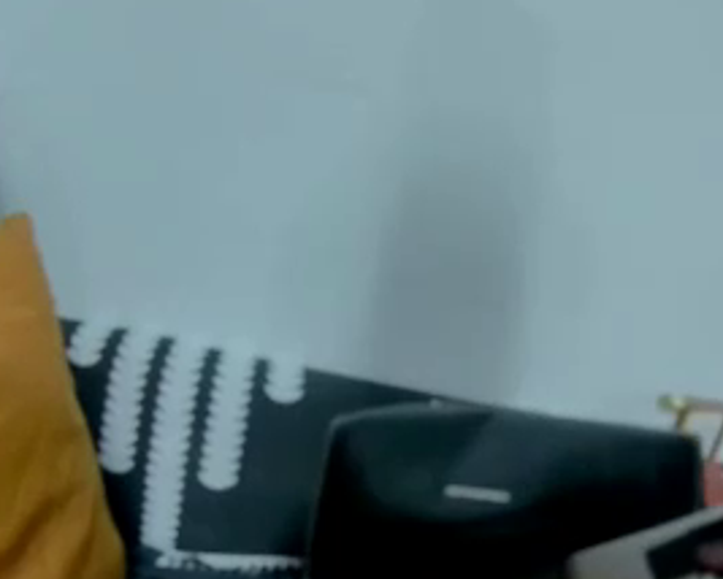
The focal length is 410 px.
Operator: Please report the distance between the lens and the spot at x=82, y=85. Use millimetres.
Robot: I'd say 455 millimetres.
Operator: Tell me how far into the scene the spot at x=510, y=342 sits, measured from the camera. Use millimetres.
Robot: 597 millimetres or so.
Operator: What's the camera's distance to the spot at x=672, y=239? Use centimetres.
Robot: I'd say 62.2 centimetres.
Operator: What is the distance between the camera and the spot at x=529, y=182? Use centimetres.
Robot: Close to 57.0 centimetres.
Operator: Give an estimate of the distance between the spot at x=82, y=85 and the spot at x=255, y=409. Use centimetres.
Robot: ~47.1 centimetres
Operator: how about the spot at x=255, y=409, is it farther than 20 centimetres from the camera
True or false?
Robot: True
